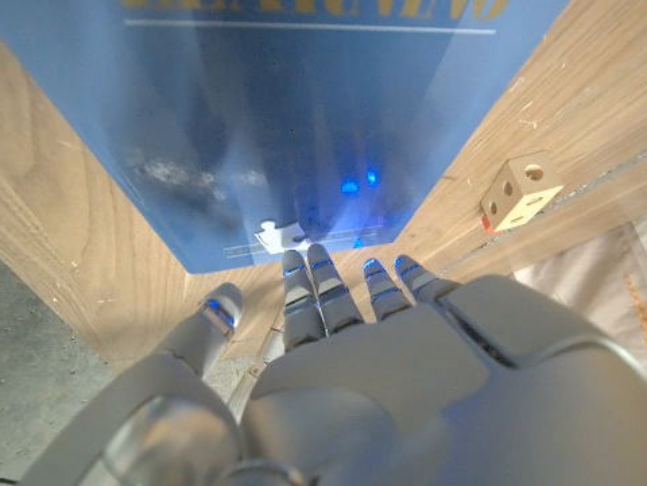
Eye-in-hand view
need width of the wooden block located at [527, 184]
4.0 cm wide.

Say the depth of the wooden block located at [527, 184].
Looks like 21.6 cm.

